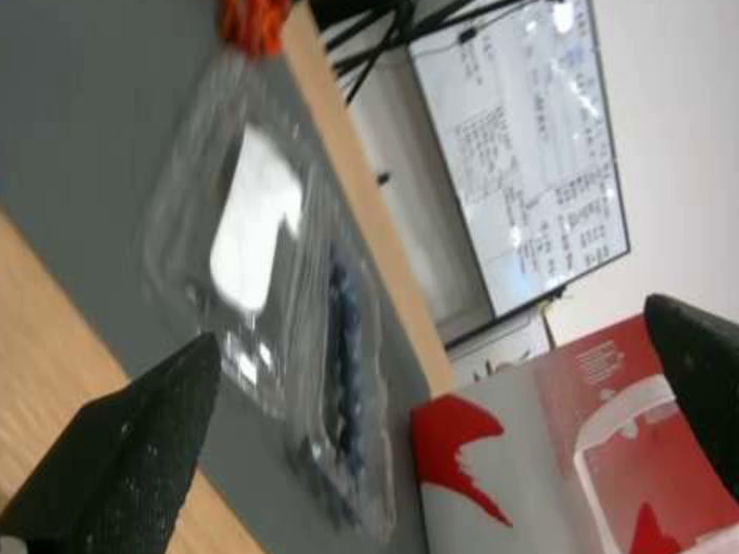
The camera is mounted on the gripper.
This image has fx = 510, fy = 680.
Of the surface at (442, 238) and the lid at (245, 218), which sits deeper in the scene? The surface at (442, 238).
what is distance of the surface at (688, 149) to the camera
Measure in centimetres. 282.9 centimetres.
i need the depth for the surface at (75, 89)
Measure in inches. 8.5 inches.
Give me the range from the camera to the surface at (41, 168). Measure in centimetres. 18.7 centimetres.
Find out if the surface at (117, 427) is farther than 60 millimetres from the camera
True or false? True.
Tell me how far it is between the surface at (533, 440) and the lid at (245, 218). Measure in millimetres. 333 millimetres.
